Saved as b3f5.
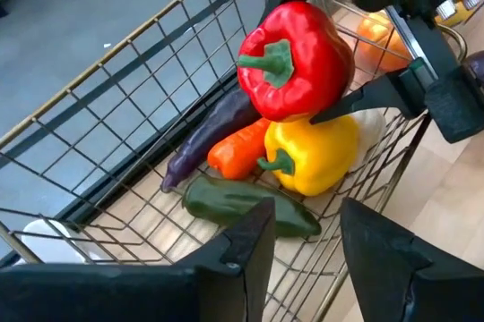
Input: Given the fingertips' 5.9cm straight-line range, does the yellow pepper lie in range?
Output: No.
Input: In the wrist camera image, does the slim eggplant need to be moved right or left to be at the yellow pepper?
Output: right
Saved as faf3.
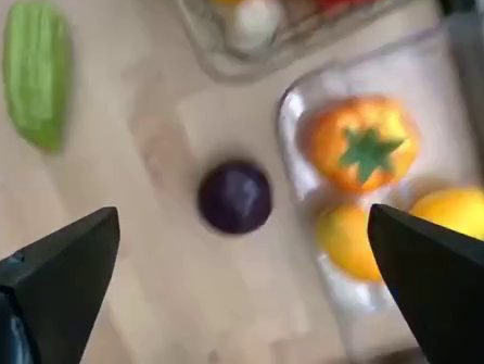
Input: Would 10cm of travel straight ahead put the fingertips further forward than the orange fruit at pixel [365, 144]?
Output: No.
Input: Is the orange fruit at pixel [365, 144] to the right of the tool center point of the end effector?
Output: Yes.
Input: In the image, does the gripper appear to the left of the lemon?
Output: Yes.
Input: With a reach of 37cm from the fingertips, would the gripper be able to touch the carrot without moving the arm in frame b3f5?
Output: Yes.
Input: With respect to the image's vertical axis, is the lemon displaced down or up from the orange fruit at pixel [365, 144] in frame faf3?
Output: down
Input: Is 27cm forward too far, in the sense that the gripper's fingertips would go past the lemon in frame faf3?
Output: Yes.
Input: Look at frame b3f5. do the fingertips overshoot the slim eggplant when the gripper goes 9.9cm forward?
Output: No.
